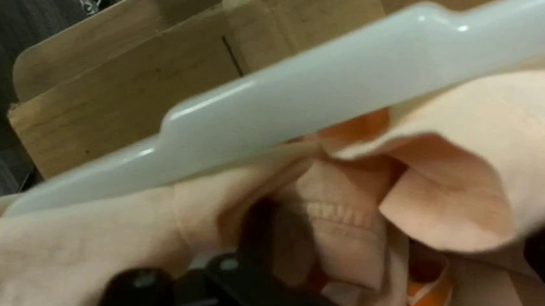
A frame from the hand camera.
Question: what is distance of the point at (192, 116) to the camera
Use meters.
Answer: about 0.131 m

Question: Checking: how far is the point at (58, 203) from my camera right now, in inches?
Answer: about 6.0 in

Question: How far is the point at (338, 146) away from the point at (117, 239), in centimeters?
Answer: about 6.7 cm

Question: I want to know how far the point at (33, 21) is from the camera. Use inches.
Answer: about 59.1 in

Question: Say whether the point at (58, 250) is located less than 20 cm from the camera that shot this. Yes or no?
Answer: yes

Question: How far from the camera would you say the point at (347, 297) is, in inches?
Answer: about 6.1 in

